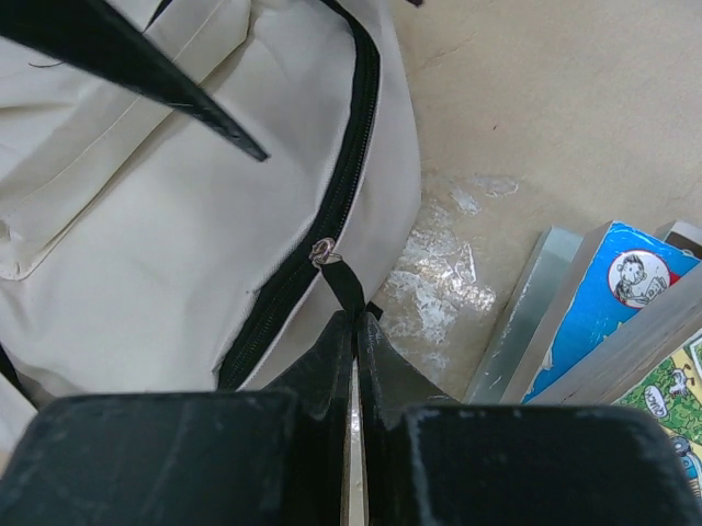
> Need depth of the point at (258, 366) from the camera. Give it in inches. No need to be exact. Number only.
7
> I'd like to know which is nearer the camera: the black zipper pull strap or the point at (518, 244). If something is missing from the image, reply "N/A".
black zipper pull strap
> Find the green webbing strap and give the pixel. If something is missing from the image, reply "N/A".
N/A
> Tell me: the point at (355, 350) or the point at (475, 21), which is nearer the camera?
point at (355, 350)
